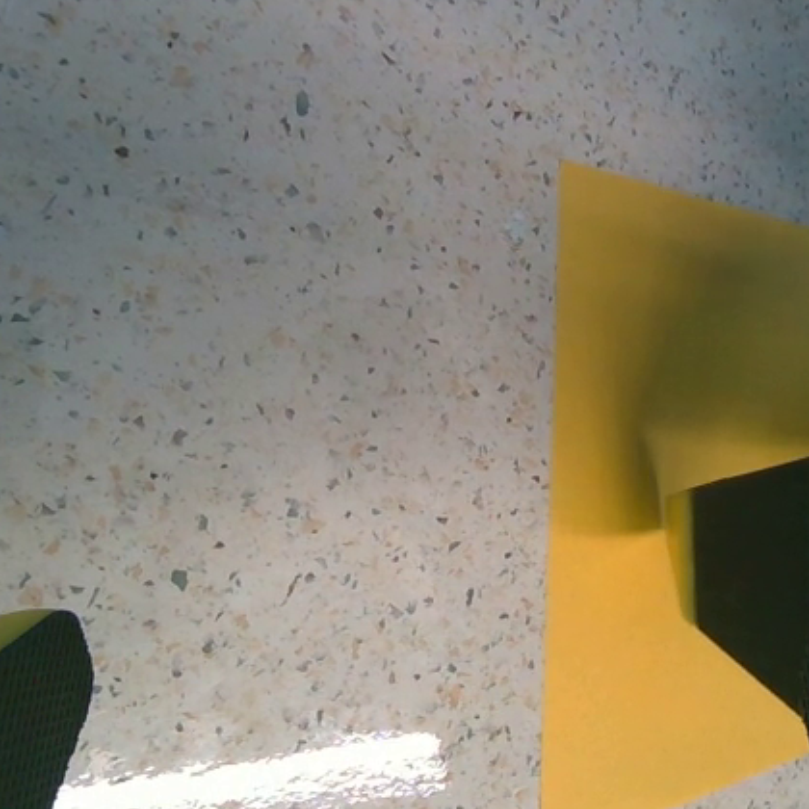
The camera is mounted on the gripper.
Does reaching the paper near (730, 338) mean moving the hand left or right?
Right.
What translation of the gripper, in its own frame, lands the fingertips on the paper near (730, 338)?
9.4 cm to the right, 2.9 cm down, 16.0 cm forward.
